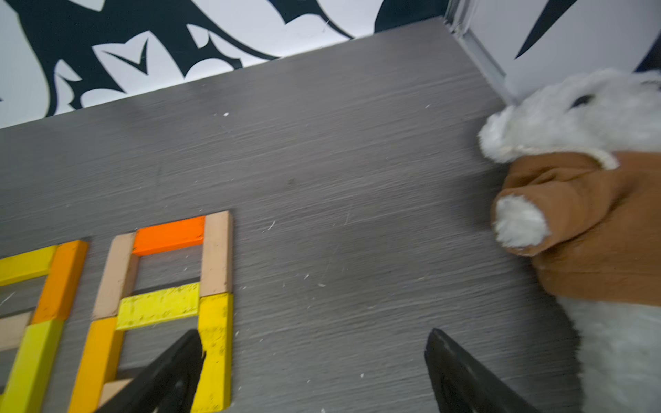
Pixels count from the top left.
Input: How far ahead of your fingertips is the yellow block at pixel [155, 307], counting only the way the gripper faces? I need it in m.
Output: 0.112 metres from the fingertips.
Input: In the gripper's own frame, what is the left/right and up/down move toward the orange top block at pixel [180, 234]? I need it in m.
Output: Shift 0.171 metres left and 0.064 metres down.
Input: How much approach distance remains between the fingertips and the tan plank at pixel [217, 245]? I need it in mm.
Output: Close to 157 millimetres.
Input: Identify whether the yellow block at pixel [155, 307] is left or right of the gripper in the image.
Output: I'd say left.
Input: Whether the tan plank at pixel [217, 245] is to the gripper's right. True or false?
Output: False
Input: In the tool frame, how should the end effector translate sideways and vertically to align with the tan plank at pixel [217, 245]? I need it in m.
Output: It's 0.120 metres left and 0.067 metres down in the gripper's frame.
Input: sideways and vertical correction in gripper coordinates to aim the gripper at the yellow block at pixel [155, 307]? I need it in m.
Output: It's 0.177 metres left and 0.111 metres down.
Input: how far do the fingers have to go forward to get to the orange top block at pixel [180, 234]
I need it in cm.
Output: About 17.3 centimetres, forward only.
